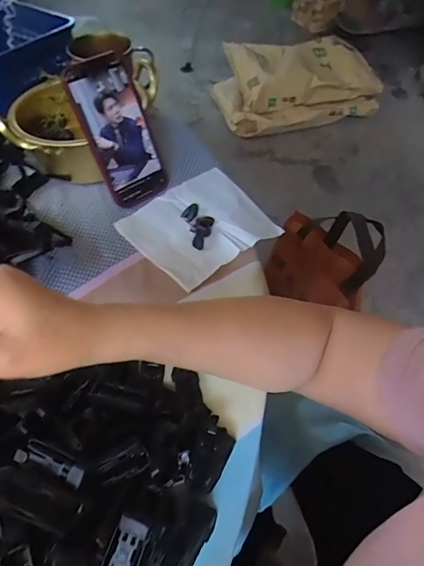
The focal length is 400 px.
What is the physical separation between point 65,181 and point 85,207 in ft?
0.199

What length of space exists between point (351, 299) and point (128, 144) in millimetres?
494

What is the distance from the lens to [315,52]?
222.6cm

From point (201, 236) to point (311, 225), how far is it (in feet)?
1.331

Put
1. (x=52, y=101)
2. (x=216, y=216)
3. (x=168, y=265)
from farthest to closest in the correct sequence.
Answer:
(x=52, y=101), (x=216, y=216), (x=168, y=265)

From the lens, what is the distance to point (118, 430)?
0.971ft

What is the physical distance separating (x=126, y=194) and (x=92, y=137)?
7.5cm

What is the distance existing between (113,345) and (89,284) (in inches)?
7.50

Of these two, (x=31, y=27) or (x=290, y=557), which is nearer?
(x=290, y=557)

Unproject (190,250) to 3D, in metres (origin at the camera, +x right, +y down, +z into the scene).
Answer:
(-0.024, -0.037, 0.455)

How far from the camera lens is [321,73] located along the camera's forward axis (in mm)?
2120

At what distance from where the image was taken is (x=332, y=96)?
214.9 cm

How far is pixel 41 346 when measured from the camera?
0.232 meters

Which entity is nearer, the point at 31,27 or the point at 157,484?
the point at 157,484

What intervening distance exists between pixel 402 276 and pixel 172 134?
1.250m

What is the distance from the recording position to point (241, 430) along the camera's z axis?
343 millimetres

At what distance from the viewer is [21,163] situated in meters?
0.551

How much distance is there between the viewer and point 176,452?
0.296 m

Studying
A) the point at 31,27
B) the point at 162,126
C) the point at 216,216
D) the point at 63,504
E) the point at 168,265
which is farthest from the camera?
the point at 31,27

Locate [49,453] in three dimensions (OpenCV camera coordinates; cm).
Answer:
(-10.3, 10.8, 25.6)

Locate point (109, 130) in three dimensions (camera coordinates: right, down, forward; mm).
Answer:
(-118, -176, 466)

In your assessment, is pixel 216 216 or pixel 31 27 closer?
pixel 216 216

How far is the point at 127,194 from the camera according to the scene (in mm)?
502
